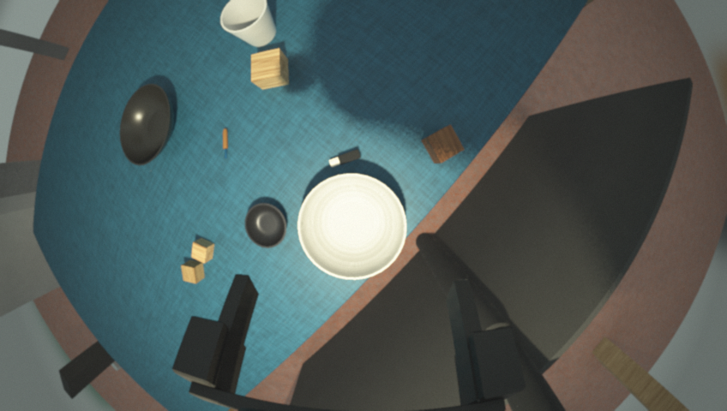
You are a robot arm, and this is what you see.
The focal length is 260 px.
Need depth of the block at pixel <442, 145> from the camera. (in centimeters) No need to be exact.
38 cm, roughly.
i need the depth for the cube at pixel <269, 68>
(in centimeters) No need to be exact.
Estimated at 36 cm.
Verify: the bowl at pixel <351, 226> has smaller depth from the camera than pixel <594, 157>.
Yes
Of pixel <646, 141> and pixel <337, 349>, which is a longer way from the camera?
Pixel <337, 349> is the more distant one.
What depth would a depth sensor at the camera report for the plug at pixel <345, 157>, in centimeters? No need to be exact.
42 cm.
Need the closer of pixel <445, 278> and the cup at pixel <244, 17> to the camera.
The cup at pixel <244, 17> is closest.
